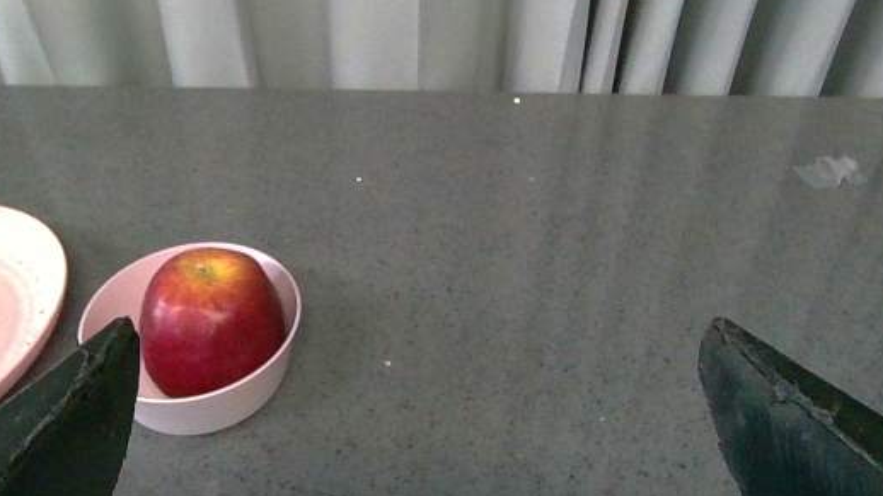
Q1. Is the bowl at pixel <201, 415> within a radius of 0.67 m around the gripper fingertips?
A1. Yes

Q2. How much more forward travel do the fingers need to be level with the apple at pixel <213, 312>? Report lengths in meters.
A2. The apple at pixel <213, 312> is 0.193 m ahead.

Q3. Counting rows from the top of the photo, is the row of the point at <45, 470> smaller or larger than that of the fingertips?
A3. The row number is larger for the point at <45, 470>.

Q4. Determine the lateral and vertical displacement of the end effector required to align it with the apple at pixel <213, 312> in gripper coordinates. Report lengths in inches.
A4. You'd move 3.4 in left and 6.3 in down.

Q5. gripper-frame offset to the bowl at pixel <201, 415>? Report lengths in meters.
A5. It's 0.092 m left, 0.208 m down and 0.167 m forward.

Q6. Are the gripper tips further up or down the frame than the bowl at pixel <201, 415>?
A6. In the frame, the gripper tips appear further up.

